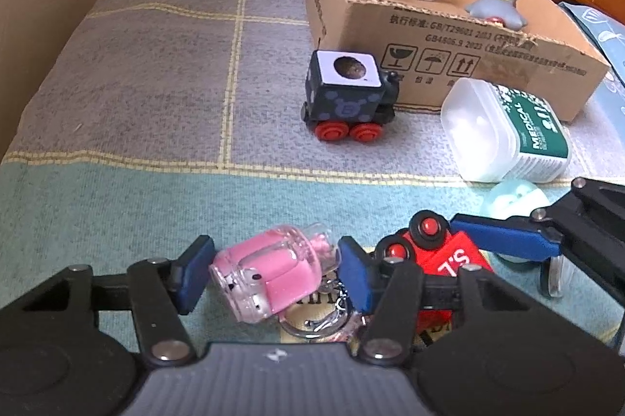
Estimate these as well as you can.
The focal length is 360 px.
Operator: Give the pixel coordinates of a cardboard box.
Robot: <450, 42>
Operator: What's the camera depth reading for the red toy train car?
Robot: About 0.137 meters
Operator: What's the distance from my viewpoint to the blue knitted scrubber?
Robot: I can't answer that: there isn't a blue knitted scrubber in the photo.
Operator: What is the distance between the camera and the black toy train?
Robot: About 0.180 meters
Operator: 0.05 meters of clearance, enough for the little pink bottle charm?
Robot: Yes
